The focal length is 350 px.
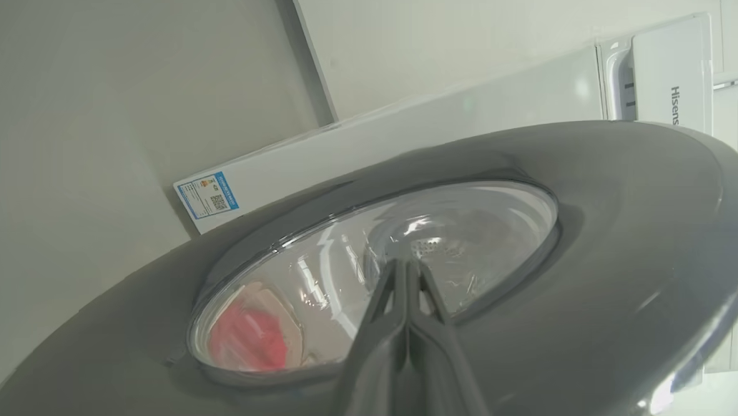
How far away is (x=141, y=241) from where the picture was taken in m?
0.57

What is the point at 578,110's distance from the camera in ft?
1.15

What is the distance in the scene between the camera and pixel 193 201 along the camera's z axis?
0.52m

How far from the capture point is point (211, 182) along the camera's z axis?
19.90 inches

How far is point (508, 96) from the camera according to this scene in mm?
369

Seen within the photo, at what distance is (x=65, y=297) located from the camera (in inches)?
17.99

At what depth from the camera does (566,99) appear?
0.35 metres
